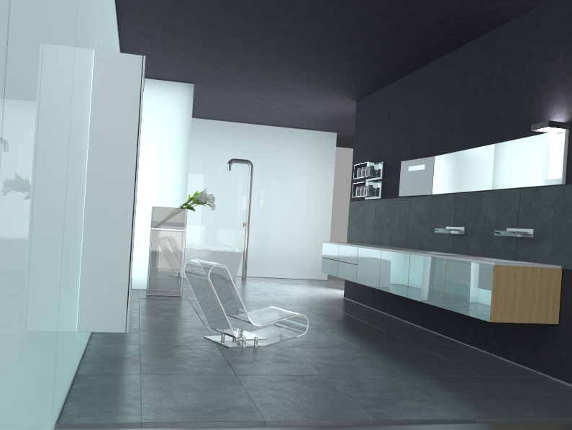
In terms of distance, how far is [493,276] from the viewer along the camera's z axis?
5882 millimetres

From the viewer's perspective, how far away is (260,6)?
7.39 metres

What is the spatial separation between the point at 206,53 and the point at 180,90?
215cm

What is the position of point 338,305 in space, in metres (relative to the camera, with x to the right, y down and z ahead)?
(0.91, 1.56, 11.01)

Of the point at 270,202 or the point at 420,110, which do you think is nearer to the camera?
the point at 420,110

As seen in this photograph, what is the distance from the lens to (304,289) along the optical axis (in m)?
13.4

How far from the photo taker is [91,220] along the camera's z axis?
5.04m

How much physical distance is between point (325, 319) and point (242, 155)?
293 inches

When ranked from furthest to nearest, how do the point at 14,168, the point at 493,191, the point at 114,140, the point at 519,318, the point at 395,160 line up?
the point at 395,160 > the point at 493,191 > the point at 519,318 > the point at 114,140 > the point at 14,168

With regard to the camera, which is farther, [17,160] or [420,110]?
[420,110]

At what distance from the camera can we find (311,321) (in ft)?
28.9

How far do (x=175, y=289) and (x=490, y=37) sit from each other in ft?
20.7

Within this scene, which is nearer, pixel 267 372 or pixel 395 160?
pixel 267 372

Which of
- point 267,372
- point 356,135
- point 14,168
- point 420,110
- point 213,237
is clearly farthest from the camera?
point 213,237

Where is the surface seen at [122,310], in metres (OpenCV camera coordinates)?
(-1.30, 0.76, 5.09)

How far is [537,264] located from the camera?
5988 millimetres

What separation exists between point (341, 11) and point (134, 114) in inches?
129

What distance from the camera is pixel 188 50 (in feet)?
31.2

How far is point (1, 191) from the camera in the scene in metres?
1.96

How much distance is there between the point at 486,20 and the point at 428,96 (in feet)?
6.54

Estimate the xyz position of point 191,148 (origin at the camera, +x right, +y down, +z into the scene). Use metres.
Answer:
(-2.27, -1.61, 15.47)

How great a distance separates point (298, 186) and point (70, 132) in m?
12.4

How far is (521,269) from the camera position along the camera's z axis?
5.94m
